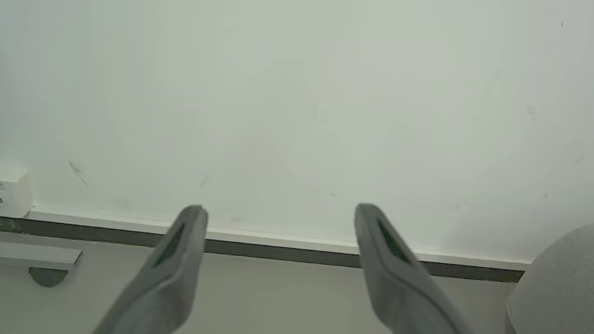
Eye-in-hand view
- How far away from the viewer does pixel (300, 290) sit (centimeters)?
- About 79.5 cm.
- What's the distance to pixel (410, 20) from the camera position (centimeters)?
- About 66.3 cm.
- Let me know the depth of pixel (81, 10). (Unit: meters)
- About 0.605 m.
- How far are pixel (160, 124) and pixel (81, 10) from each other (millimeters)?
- About 232 mm.
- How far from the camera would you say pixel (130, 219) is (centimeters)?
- About 79.1 cm.
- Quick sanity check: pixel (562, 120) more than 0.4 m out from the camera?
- Yes.
